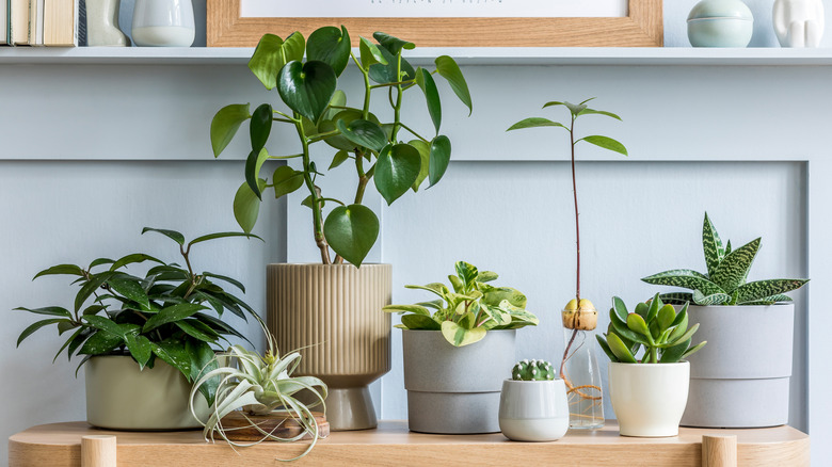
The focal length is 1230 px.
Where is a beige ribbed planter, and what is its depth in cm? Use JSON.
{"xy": [335, 331], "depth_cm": 144.4}
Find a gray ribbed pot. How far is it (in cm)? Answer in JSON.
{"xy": [740, 366], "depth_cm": 145.6}
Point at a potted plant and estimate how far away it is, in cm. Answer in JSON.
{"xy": [346, 222], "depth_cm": 139.3}
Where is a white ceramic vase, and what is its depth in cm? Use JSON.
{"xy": [649, 397], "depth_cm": 139.7}
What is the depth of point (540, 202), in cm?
164.9
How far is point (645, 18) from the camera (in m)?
1.604
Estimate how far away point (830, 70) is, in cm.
162.7
